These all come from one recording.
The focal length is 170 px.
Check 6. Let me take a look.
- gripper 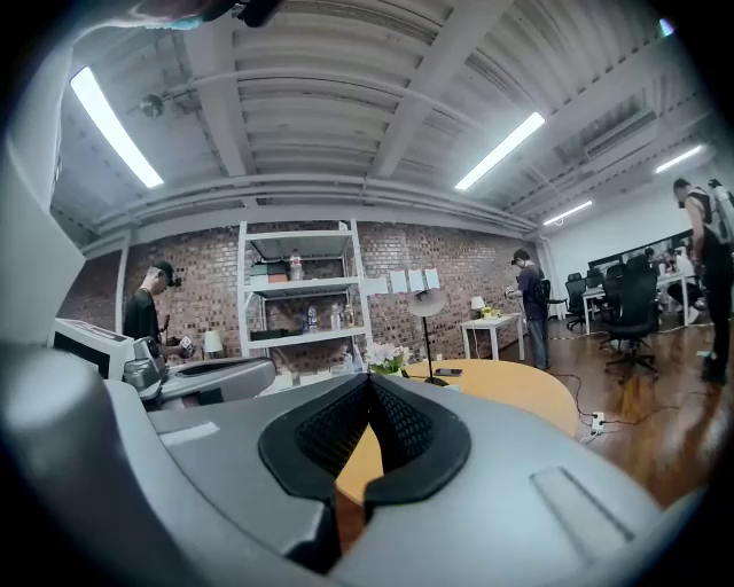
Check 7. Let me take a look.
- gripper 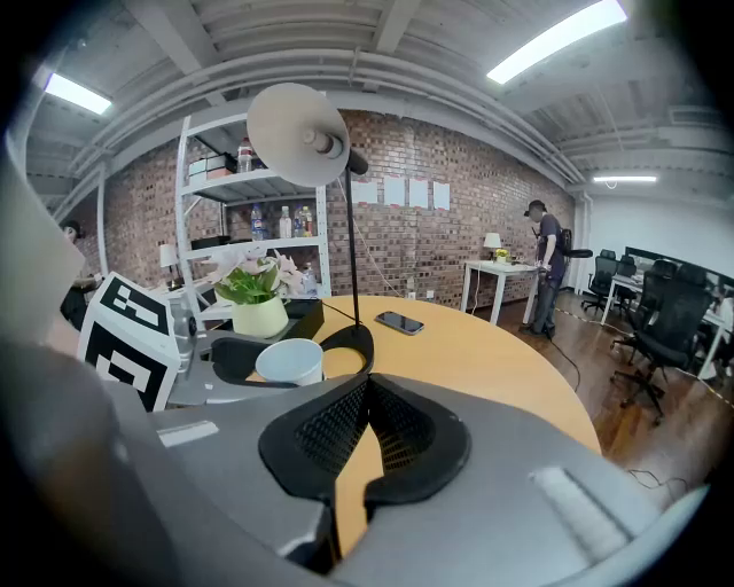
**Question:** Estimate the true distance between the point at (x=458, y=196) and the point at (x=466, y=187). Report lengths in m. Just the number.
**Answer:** 0.18

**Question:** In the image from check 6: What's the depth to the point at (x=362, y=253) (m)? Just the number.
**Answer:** 2.13

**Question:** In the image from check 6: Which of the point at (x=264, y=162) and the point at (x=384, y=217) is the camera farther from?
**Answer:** point at (x=384, y=217)

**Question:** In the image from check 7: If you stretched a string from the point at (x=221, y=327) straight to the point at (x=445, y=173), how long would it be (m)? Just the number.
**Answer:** 2.21

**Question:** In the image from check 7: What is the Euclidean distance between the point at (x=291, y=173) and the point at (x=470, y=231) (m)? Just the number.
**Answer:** 2.17

